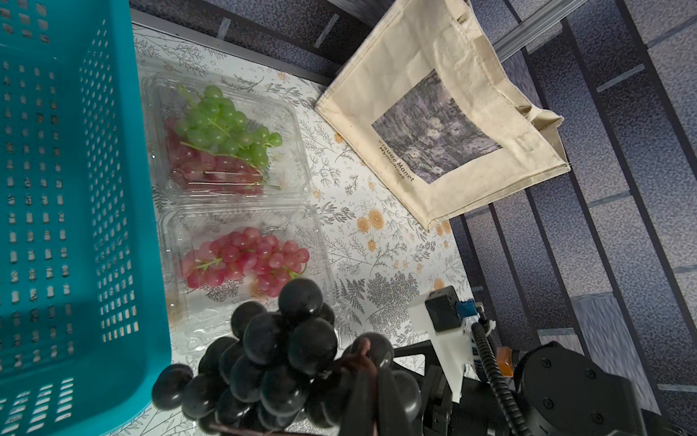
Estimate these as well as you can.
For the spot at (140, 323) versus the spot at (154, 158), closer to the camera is the spot at (140, 323).
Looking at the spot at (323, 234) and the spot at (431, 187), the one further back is the spot at (431, 187).
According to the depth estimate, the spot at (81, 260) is 0.27 metres from the camera.
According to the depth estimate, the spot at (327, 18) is 0.48 metres from the camera.
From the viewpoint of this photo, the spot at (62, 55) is 0.31 metres away.
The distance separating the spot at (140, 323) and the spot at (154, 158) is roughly 0.20 metres.
